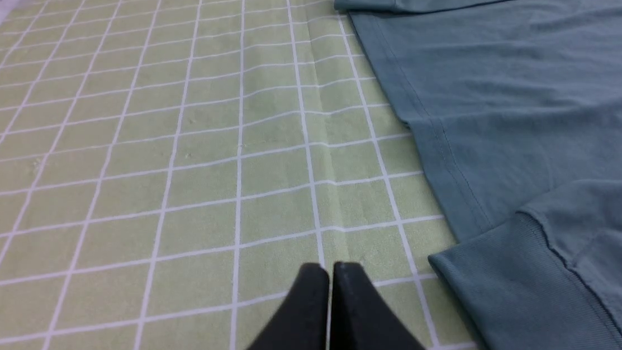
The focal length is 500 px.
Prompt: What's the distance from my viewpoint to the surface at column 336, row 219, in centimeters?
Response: Around 29.9 cm

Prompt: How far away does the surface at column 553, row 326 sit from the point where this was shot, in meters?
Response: Around 0.234 m

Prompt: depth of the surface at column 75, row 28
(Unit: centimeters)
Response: Around 54.2 cm

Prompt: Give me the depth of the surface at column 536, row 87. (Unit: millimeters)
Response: Around 365 mm

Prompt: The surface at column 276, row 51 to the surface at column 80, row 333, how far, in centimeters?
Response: Around 28.6 cm

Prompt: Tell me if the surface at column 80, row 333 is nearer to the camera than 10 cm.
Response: No

